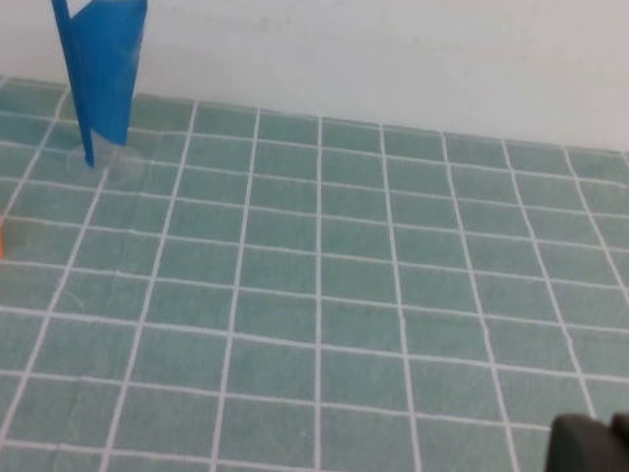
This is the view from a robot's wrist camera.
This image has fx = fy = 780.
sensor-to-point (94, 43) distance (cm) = 43
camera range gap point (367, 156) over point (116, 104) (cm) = 9
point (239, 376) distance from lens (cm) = 39
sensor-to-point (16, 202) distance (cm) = 46
